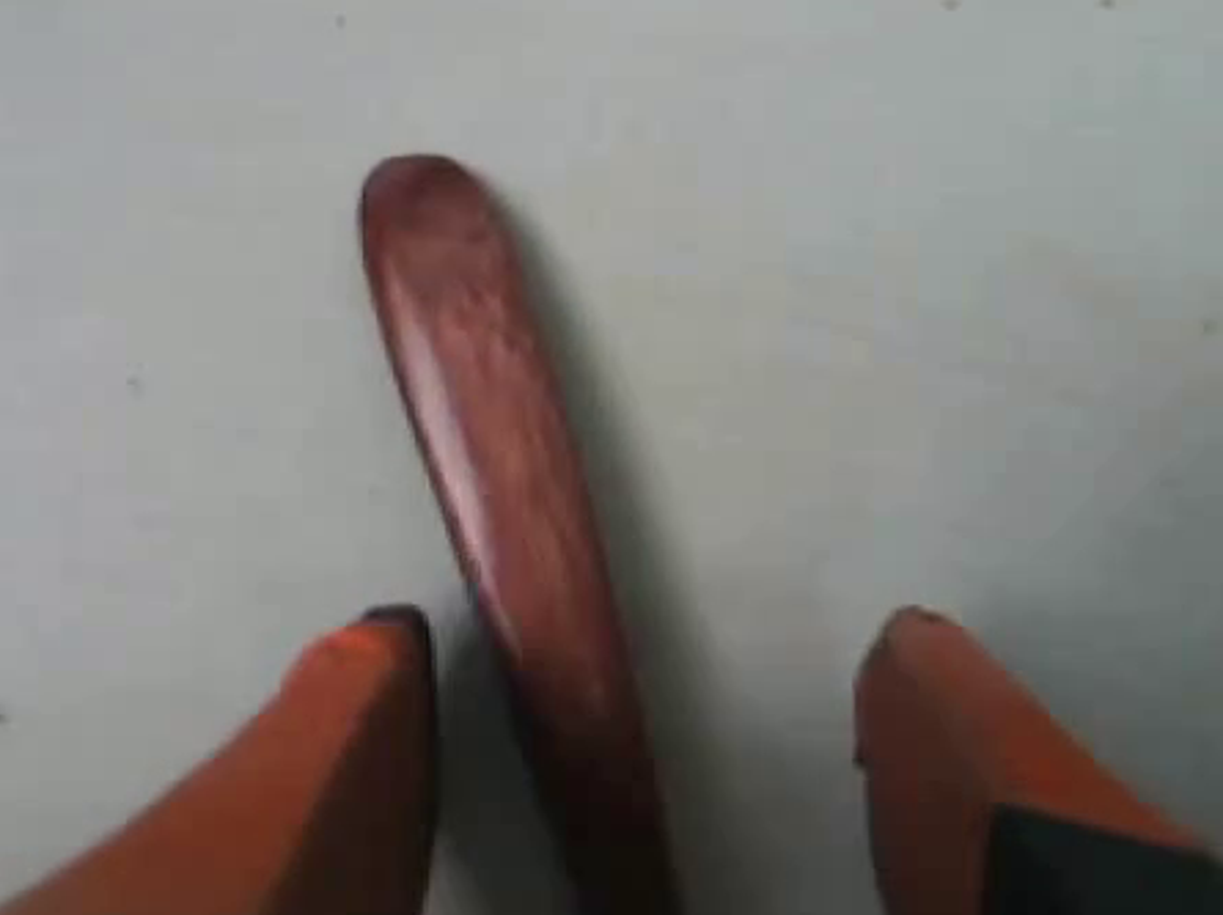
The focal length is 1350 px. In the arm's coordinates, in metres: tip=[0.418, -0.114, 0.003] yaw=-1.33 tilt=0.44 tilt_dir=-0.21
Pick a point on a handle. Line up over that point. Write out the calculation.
Handle: at (504, 465)
Spot straight below the gripper: (661, 698)
Error right in the picture: about -0.014 m
Error up in the picture: about 0.021 m
Picture right, in the arm's axes = (cos(yaw), sin(yaw)) = (cos(-1.33), sin(-1.33)) = (0.238, -0.971)
Picture up, in the arm's axes = (-sin(yaw), cos(yaw)) = (0.971, 0.238)
Move = error right * picture right + error up * picture up = -0.014 * (0.238, -0.971) + 0.021 * (0.971, 0.238) = (0.017, 0.019) m
Goal = tip + move = (0.418, -0.114) + (0.017, 0.019) = (0.435, -0.095) m
Length of the move = sqrt(0.017^2 + 0.019^2) = 0.025 m
Lined up to begin with (within 0.02 m)? 0.025 >= 0.02, so no
